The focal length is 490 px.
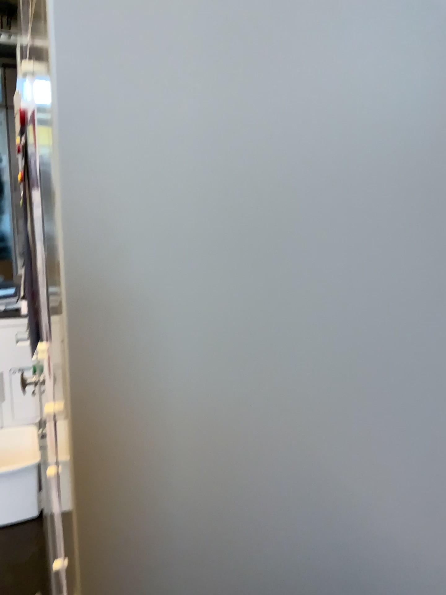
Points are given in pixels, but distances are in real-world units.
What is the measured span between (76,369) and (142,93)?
0.49 ft

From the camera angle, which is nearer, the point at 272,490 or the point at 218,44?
the point at 218,44

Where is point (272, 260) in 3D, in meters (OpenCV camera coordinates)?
(0.03, -0.02, 0.29)

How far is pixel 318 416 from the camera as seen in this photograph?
0.32 m

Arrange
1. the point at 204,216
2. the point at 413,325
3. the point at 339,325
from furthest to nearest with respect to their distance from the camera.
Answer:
the point at 413,325
the point at 339,325
the point at 204,216

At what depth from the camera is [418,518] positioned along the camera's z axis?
382 mm

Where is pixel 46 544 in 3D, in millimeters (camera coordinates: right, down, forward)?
(-734, 1056, 2064)

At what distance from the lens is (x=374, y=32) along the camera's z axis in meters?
0.28

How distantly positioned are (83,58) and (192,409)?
0.19 metres

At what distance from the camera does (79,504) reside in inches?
11.1

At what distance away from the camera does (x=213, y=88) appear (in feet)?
0.84

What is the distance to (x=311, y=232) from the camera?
0.96ft

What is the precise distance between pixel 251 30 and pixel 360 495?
1.01 feet

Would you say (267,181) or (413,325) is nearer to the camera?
(267,181)

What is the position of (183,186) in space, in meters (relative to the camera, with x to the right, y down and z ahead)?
(-0.02, -0.06, 0.26)

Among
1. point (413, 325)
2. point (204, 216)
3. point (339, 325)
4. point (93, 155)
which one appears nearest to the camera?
point (93, 155)

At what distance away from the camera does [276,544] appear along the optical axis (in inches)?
13.1

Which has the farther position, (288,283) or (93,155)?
(288,283)

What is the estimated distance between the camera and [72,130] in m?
0.24

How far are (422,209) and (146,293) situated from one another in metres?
0.19

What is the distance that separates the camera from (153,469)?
0.94ft

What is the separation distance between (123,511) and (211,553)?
0.07 m

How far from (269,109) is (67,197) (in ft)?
0.39
